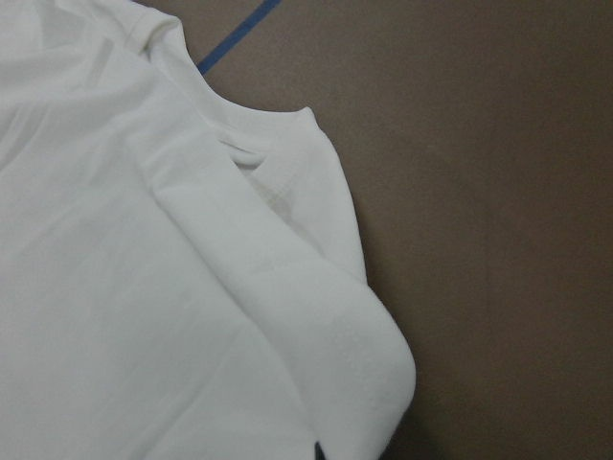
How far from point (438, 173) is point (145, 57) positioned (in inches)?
8.73

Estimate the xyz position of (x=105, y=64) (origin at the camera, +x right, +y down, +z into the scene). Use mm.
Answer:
(-148, -120, 324)

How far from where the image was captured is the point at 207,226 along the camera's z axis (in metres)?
0.255

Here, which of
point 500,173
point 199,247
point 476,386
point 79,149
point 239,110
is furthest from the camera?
point 79,149

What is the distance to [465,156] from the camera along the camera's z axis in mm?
238

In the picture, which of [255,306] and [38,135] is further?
[38,135]

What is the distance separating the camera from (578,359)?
0.198 metres

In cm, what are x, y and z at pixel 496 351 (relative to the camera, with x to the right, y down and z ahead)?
(8.9, 5.7, 20.7)

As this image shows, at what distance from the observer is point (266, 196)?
25.8 cm

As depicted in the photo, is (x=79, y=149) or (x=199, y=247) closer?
(x=199, y=247)

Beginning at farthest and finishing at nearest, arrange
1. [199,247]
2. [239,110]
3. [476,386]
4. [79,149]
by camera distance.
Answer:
[79,149]
[239,110]
[199,247]
[476,386]

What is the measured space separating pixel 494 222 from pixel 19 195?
0.307 m

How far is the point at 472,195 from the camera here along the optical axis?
23.2 centimetres

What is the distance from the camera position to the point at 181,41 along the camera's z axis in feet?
1.021

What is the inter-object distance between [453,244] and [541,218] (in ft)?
0.144

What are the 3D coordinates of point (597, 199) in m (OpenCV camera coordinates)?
(0.141, -0.014, 0.215)

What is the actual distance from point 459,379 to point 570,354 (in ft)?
0.165

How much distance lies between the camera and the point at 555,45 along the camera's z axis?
24.3cm

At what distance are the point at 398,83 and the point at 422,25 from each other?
0.042m

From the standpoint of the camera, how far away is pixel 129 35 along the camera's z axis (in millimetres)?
327

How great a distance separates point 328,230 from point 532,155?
0.370 feet

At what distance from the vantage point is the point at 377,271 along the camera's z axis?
9.15 inches

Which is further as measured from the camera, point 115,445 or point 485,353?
point 115,445
